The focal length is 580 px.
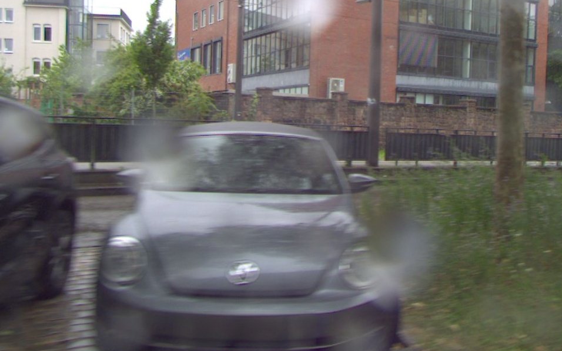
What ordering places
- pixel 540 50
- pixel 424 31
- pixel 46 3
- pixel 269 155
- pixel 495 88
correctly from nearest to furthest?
pixel 269 155 < pixel 495 88 < pixel 424 31 < pixel 540 50 < pixel 46 3

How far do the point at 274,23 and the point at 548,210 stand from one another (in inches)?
1277

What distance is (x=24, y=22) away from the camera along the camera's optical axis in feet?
239

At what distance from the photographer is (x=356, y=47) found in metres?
33.4

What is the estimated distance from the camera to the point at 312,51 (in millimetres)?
32467

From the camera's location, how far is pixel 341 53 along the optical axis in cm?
3301

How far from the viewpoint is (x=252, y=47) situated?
131 feet

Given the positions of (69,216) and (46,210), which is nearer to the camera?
(46,210)

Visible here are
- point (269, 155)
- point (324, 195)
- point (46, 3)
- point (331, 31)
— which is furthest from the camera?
point (46, 3)

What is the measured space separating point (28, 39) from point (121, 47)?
53769mm

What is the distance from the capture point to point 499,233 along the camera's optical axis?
5.36 metres

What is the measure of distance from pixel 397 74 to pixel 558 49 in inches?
662

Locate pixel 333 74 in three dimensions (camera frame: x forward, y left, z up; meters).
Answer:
(32.15, -2.94, 5.43)

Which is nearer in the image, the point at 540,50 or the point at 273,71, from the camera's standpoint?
the point at 273,71

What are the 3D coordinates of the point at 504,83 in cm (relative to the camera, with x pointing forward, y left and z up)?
(635, -246, 99)

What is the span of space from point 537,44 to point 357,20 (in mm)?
15419

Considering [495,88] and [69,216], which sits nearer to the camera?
[69,216]

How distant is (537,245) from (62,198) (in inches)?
187

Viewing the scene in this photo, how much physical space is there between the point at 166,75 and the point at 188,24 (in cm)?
2706

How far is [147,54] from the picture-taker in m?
22.8

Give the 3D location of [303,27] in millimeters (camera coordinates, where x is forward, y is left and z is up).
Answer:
(32923, -1291, 8188)

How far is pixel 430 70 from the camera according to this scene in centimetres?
3612

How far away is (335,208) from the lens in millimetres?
3475
